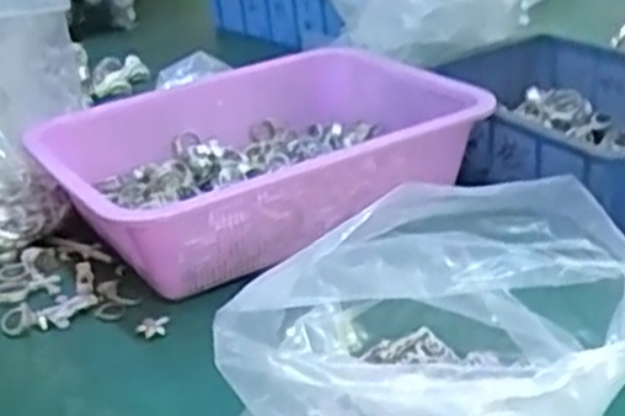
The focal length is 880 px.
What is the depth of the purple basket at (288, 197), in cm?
68.0
